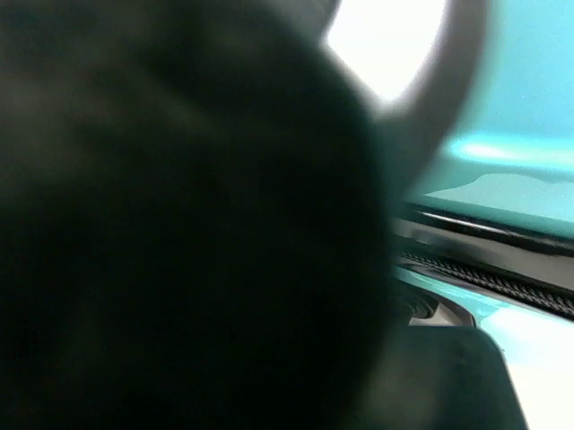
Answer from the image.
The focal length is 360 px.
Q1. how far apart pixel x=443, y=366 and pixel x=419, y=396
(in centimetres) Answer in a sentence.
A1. As the crow flies, pixel x=443, y=366 to pixel x=419, y=396 is 0.4 centimeters.

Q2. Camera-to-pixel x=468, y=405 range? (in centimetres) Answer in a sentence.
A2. In this image, the depth of pixel x=468, y=405 is roughly 2.9 centimeters.

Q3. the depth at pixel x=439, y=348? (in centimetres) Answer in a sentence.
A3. From the look of it, pixel x=439, y=348 is 3.2 centimeters from the camera.

